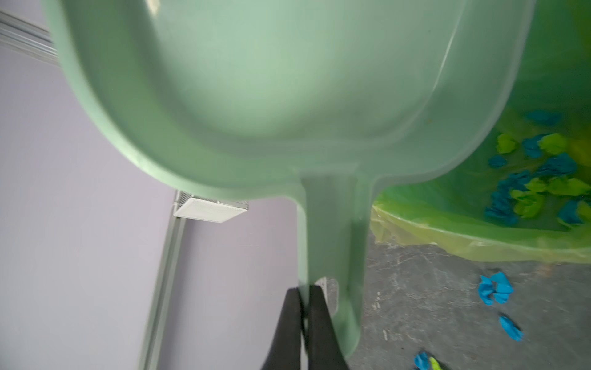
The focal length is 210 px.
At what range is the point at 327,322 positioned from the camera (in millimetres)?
67

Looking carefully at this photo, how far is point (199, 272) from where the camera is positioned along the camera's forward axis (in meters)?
0.467

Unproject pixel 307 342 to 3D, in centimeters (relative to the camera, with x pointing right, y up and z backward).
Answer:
(0.3, -4.9, -6.8)

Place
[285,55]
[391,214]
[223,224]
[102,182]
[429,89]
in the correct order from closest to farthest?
[285,55]
[429,89]
[391,214]
[102,182]
[223,224]

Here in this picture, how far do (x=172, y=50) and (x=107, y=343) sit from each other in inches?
19.90

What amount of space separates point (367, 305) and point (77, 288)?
550mm

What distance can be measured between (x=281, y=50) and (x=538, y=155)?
1.217 ft

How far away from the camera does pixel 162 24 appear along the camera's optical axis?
66mm

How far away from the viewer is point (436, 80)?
106 millimetres

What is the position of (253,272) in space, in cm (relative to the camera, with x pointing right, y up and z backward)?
(-12.0, -22.0, -54.4)

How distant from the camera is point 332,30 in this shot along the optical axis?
83mm

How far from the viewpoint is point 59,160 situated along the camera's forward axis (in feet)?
1.278

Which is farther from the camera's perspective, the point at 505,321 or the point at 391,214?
the point at 505,321

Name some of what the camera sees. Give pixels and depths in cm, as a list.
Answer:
- pale green dustpan (256,80): 8.0 cm

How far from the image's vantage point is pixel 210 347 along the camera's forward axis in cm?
44.2

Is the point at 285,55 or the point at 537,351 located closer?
the point at 285,55

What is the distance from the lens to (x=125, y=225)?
413 mm

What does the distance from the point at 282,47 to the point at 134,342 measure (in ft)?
1.703
